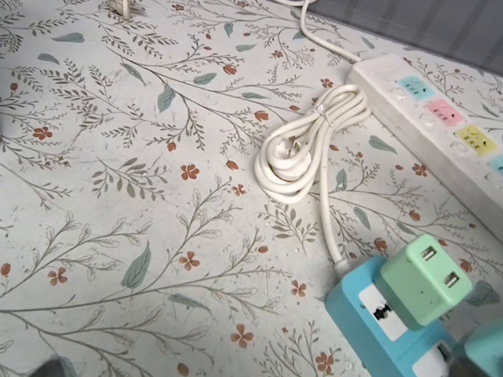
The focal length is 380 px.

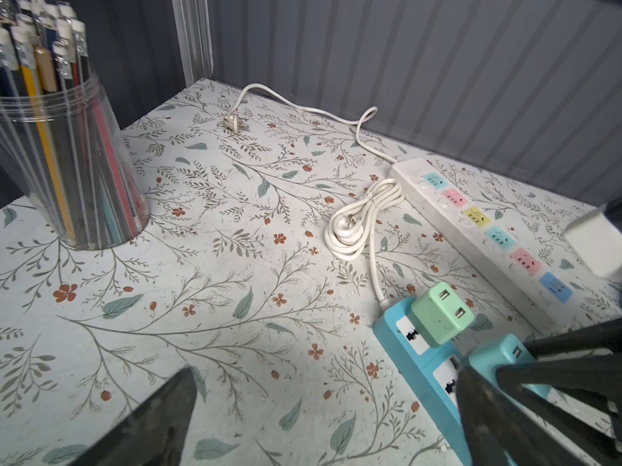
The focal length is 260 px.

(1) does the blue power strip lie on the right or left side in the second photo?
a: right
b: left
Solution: a
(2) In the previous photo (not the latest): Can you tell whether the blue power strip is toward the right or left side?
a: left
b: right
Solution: b
